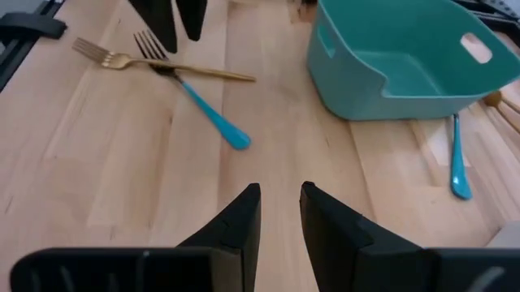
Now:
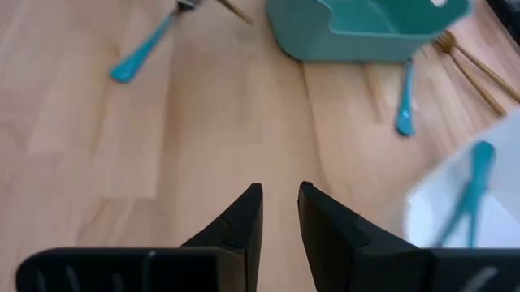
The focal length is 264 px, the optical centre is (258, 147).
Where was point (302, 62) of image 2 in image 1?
[348, 120]
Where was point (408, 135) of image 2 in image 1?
[466, 198]
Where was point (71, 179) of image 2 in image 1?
hidden
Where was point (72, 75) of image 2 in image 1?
[129, 140]
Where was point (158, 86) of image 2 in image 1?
[210, 149]
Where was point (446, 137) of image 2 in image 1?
[507, 199]
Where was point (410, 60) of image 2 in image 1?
[456, 116]
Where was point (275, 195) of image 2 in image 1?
hidden
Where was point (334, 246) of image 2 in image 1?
on the gripper
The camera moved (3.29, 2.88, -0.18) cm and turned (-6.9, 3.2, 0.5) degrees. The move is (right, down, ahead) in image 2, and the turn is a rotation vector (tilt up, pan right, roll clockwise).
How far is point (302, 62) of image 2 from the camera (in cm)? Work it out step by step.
In image 1: (348, 120)
Lens distortion: small
With the camera's turn undone = (348, 120) rotated by (6.9, -3.2, -0.5) degrees = (333, 87)
Disparity in x = 333 - 302 = 31 px
Pixels from centre = 333 - 258 = 75 px
Depth = (focal length * move right - pixels from centre * move ahead) / disparity = (264 * 3.29 - 75 * (-0.18)) / 31 = (868.56 - (-13.5)) / 31 = 882.06 / 31 = 28.5 cm
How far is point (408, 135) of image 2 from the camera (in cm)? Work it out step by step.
In image 1: (466, 198)
Lens distortion: small
With the camera's turn undone = (466, 198) rotated by (6.9, -3.2, -0.5) degrees = (441, 163)
Disparity in x = 441 - 408 = 33 px
Pixels from centre = 441 - 258 = 183 px
Depth = (focal length * move right - pixels from centre * move ahead) / disparity = (264 * 3.29 - 183 * (-0.18)) / 33 = (868.56 - (-32.94)) / 33 = 901.5 / 33 = 27.3 cm
